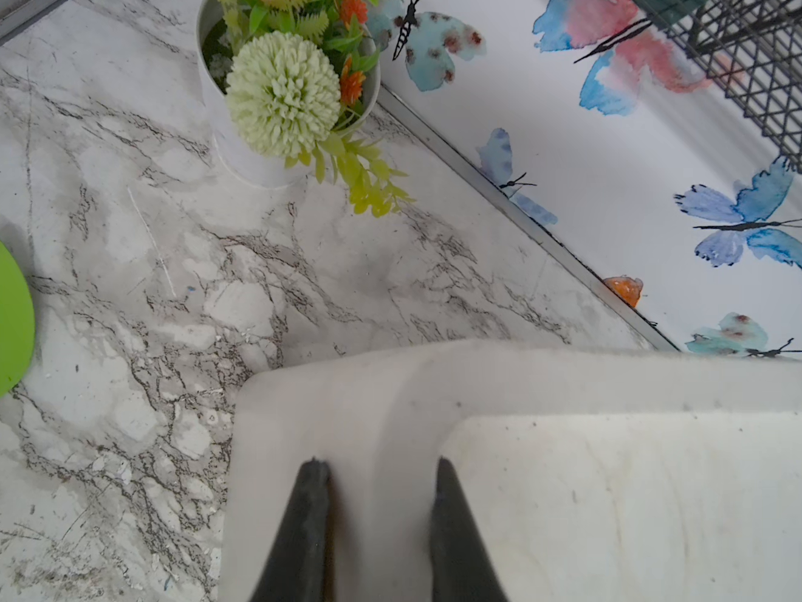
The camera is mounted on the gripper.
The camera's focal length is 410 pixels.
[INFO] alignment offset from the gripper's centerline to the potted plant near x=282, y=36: Left by 41 mm / up by 84 mm.
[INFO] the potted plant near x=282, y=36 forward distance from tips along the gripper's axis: 184 mm.
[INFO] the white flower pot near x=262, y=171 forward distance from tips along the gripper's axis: 269 mm.
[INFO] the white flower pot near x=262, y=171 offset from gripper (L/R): Left by 80 mm.
